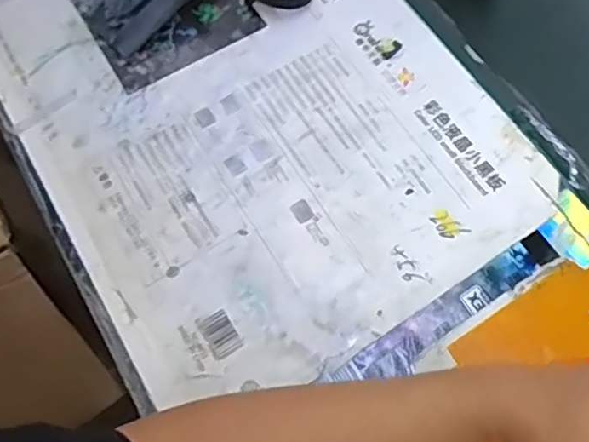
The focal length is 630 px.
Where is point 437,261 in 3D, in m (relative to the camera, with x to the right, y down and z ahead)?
(0.118, 0.034, 0.507)

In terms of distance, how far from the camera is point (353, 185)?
54.9cm

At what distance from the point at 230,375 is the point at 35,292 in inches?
9.97

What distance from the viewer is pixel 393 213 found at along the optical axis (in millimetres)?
533

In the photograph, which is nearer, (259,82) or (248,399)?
(248,399)

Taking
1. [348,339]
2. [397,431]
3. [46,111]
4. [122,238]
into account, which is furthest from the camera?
[46,111]

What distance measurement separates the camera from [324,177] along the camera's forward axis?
0.55 meters

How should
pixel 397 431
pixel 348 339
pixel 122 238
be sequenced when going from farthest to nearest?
pixel 122 238 > pixel 348 339 > pixel 397 431

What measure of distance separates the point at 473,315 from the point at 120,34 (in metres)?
0.42

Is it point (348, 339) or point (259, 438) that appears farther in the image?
point (348, 339)

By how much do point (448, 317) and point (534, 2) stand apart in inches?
17.21

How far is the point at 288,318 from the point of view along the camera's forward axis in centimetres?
51.0

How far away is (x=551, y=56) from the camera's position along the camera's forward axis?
756 millimetres

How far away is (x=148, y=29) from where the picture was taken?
2.118ft

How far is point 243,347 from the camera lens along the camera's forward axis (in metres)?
0.51

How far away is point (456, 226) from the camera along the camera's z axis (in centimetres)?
51.4

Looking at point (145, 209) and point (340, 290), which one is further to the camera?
point (145, 209)

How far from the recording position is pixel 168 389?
1.677ft

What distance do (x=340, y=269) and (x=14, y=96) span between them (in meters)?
0.35

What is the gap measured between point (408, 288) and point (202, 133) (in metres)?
0.24

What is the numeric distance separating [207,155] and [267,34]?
140 millimetres

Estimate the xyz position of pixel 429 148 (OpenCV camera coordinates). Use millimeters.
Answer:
(122, -65, 549)

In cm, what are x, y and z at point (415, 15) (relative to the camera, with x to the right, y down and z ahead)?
(12.2, -20.5, 60.7)
